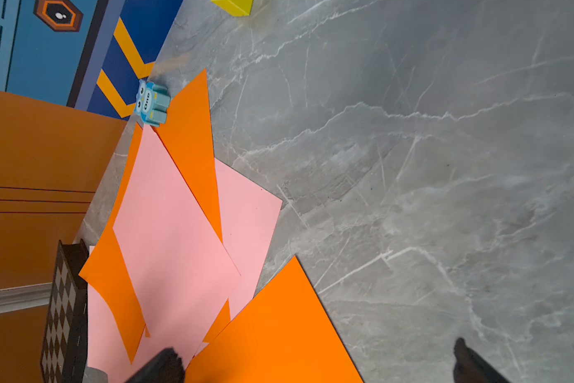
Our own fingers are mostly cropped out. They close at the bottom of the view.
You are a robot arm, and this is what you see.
1. With depth held fixed, what translation aligns the gripper with the small blue owl block?
Left by 23.3 cm, up by 2.9 cm
2. How far must the end effector move forward until its tips are level with the light pink paper near (179,264)?
22.9 cm
3. Estimate how much forward motion is left before the fingertips draw level with the small blue owl block.
34.2 cm
4. Test item: indicate whether the light pink paper near (179,264) is located left or right of the gripper.
Left
